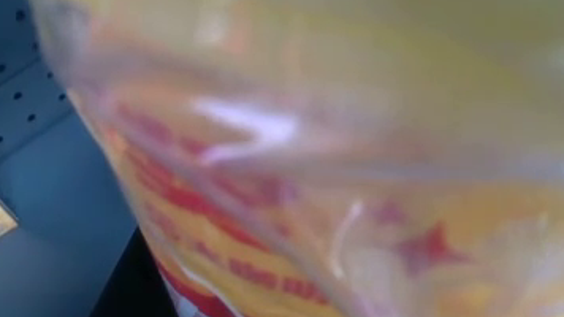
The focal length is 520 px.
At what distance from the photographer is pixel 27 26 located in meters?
0.32

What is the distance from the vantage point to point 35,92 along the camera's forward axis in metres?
0.36

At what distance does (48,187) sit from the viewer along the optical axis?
36.4 centimetres

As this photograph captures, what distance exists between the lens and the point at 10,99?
34.3 centimetres

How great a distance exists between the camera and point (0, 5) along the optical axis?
0.30 m

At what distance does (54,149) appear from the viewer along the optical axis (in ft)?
1.24

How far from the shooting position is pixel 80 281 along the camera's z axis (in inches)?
13.34

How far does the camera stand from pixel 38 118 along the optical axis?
1.223ft
